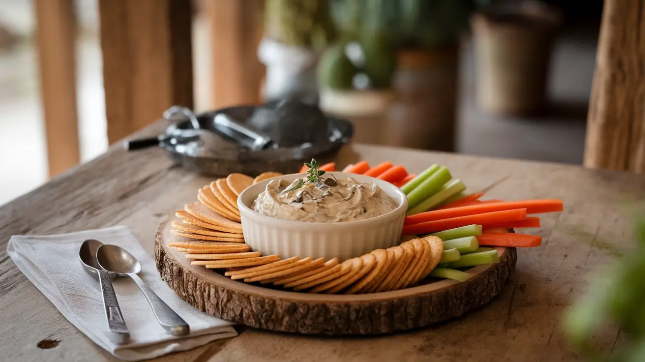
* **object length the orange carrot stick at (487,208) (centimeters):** 13.2
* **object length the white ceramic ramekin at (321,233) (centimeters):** 12.3
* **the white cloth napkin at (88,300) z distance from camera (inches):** 31.2
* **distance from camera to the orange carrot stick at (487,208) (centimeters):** 85.1
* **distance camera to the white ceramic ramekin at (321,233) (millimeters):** 764
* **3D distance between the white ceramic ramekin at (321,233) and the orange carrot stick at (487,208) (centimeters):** 16.5
